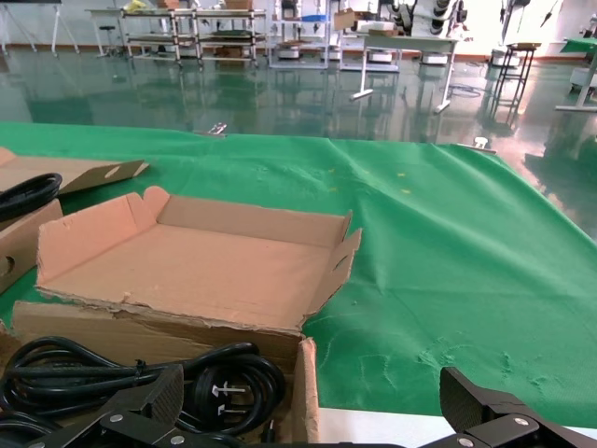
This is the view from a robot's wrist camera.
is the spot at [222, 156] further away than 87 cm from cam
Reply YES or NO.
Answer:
NO.
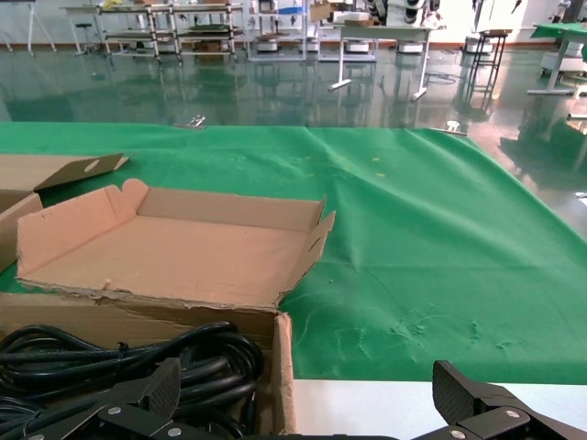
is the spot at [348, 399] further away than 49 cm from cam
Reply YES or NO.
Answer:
NO.
